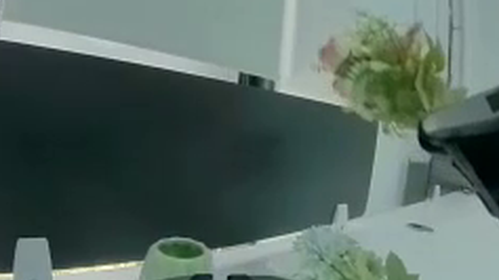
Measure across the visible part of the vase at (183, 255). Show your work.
True span ≈ 3.9 cm
Endpoints: (143, 262), (210, 252)
Apparent span = √((210 − 143)² + (262 − 252)²) = 68 px
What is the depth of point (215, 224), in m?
0.43
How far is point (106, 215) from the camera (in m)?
0.34
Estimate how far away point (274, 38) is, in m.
0.85
